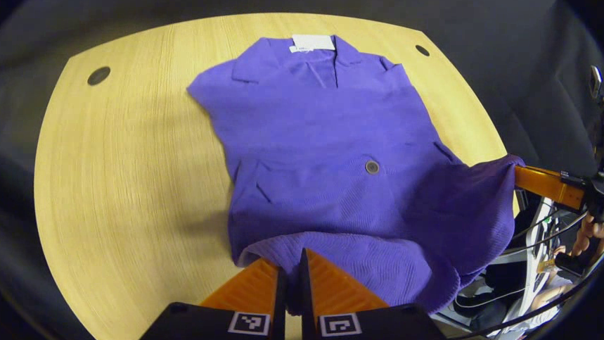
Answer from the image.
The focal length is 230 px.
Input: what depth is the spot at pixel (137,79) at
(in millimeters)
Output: 321 millimeters
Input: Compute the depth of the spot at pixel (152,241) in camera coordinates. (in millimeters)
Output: 244 millimeters
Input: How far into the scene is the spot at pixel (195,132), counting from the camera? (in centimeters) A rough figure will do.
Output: 31 centimeters
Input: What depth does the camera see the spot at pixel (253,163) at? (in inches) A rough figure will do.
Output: 12 inches
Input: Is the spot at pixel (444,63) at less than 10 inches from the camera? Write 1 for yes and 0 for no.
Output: 0
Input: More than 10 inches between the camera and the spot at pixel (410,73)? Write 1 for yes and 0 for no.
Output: 1
